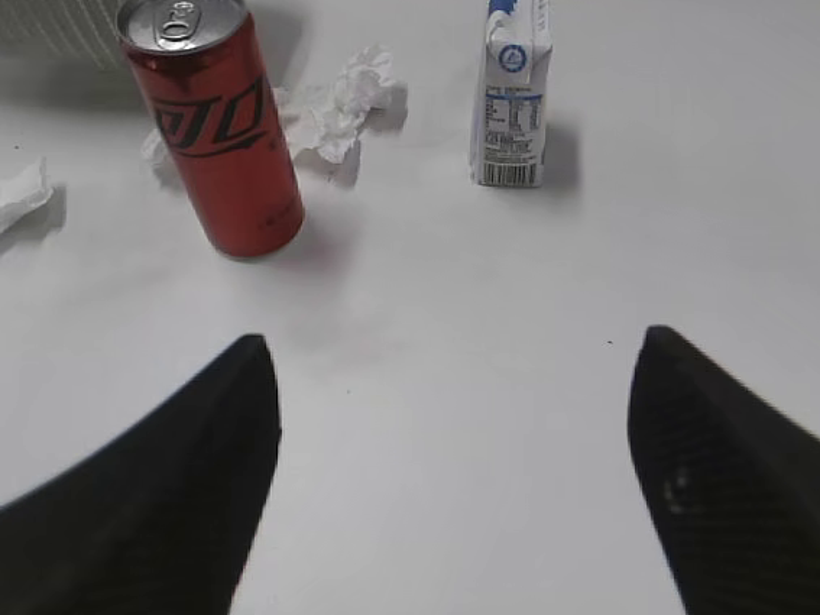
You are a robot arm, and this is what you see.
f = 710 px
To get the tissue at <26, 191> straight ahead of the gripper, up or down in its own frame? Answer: down
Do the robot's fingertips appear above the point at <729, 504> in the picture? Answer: yes
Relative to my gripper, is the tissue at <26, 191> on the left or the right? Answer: left
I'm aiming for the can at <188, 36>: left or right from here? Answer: left
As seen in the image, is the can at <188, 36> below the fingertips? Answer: no
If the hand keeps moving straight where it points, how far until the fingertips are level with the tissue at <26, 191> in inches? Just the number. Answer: 11.2
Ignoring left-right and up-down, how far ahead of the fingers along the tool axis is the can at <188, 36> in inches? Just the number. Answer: 8.0
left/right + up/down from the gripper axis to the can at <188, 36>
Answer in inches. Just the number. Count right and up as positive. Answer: -4.2, 1.1
